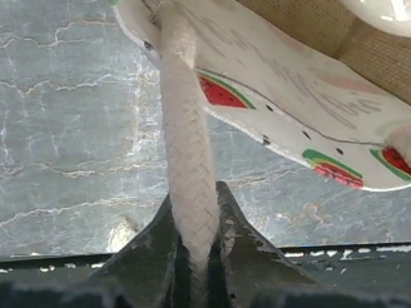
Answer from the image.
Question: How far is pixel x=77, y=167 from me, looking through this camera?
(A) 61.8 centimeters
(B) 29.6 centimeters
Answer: (B)

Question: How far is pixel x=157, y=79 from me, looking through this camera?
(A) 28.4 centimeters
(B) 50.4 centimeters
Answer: (A)

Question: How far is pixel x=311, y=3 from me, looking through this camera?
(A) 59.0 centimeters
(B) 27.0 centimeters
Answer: (B)

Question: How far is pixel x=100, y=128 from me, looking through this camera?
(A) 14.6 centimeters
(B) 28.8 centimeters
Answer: (B)

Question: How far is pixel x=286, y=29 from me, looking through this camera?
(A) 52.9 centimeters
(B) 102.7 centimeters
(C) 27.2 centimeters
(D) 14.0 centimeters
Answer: (C)

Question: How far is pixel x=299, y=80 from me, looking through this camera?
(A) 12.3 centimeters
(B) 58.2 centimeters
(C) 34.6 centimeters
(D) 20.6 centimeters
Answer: (D)

